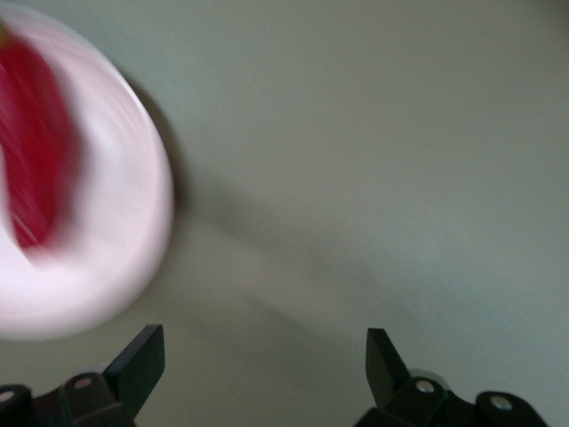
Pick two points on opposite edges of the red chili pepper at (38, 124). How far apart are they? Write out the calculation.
Real span ≈ 12.6 cm
Endpoints: (38, 52), (38, 245)
Apparent span = 245 − 52 = 193 px
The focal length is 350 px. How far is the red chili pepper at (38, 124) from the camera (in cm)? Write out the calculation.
Distance = focal length × real span / apparent span = 350 × 12.6 / 193 = 22.8 cm
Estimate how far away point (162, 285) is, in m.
0.25
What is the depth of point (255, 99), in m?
0.24
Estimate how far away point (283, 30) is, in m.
0.24
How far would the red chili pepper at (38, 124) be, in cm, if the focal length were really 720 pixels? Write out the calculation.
Distance = focal length × real span / apparent span = 720 × 12.6 / 193 = 47.0 cm
